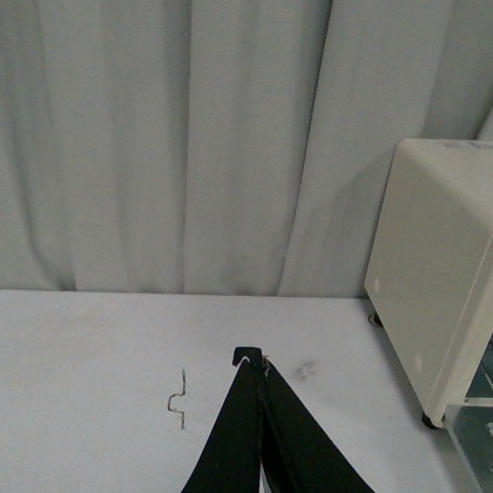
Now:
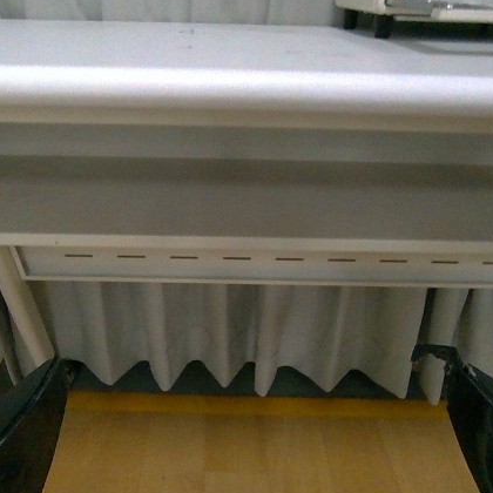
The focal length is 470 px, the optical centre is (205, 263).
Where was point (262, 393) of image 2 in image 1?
hidden
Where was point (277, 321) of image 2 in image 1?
hidden
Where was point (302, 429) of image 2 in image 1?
hidden
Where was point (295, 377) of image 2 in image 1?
hidden
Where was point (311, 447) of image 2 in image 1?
hidden
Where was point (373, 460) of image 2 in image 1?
hidden
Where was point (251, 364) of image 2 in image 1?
hidden
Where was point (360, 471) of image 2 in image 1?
hidden
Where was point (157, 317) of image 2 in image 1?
hidden
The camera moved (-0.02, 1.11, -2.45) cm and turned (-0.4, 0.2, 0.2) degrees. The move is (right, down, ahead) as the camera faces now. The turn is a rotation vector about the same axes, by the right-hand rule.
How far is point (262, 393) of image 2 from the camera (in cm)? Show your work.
Match in image 1: hidden, so can't triangulate
Depth by eye ≈ 93.2 cm
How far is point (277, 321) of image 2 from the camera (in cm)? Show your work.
Match in image 1: hidden, so can't triangulate
Depth by eye ≈ 88.0 cm
